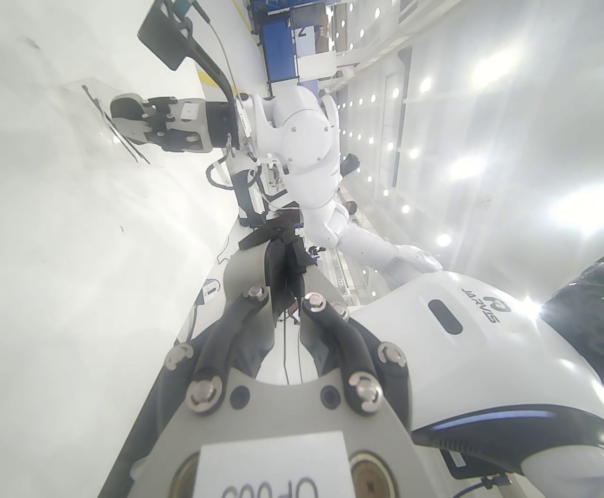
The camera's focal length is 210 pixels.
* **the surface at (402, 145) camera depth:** 17.1 feet.
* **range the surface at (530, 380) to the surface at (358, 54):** 23.1 feet.
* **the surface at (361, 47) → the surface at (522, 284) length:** 19.9 feet.
